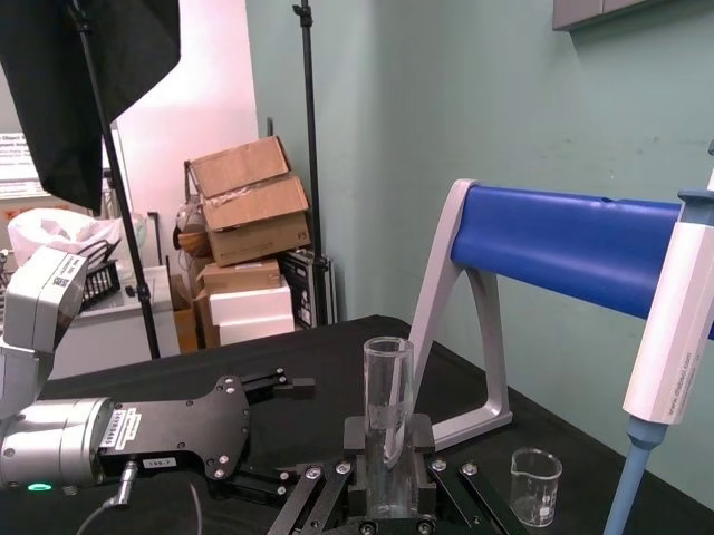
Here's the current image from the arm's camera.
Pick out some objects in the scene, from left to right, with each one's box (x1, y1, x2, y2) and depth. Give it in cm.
black softbox: [0, 0, 180, 211]; 101.2 cm
white plastic bag: [8, 208, 122, 266]; 127.0 cm
black plastic crate: [80, 260, 122, 311]; 118.6 cm
cardboard box: [187, 256, 214, 299]; 209.1 cm
cardboard box: [191, 136, 290, 197]; 170.1 cm
cardboard box: [193, 290, 220, 349]; 182.6 cm
cardboard box: [199, 259, 280, 294]; 174.4 cm
cardboard box: [203, 175, 308, 231]; 177.2 cm
cardboard box: [209, 213, 310, 266]; 181.0 cm
white box: [210, 276, 292, 325]; 171.4 cm
white box: [219, 314, 295, 346]; 171.5 cm
glass beaker: [510, 448, 562, 527]; 38.0 cm

